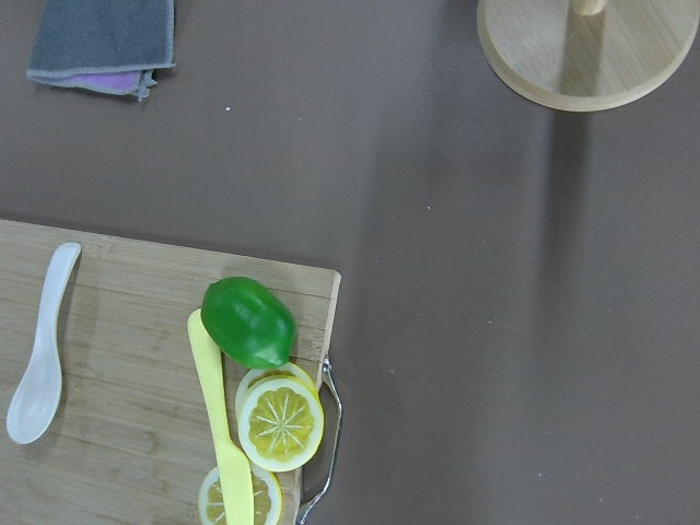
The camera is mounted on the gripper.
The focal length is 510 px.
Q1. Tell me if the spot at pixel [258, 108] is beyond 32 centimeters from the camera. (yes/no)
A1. Yes

